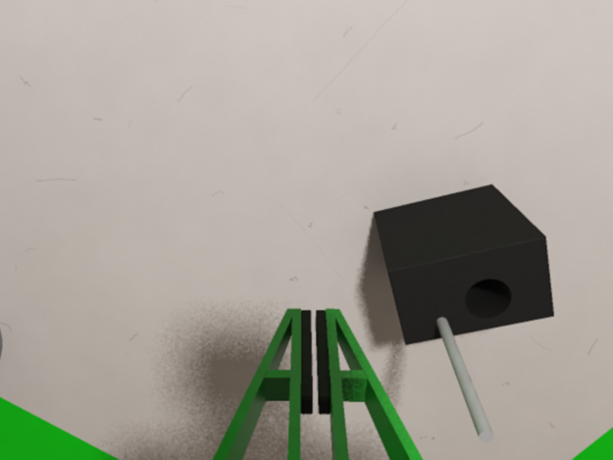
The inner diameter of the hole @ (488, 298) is 0.02 metres.
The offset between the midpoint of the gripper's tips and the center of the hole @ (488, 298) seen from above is 0.09 metres.
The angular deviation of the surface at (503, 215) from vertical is 0°.
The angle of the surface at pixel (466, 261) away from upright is 90°.
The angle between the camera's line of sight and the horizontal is 67°.
